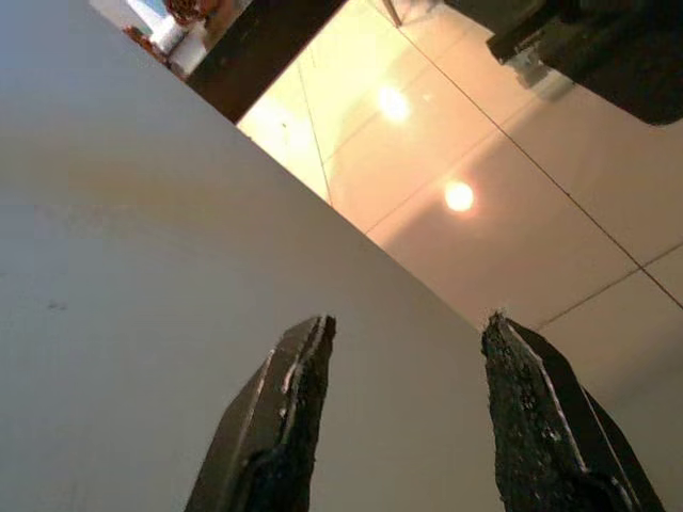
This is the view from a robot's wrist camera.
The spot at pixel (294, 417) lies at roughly 8 cm from the camera.
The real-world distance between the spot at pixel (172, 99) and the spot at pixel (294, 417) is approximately 36 cm.
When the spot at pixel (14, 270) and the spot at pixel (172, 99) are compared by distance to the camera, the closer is the spot at pixel (14, 270).
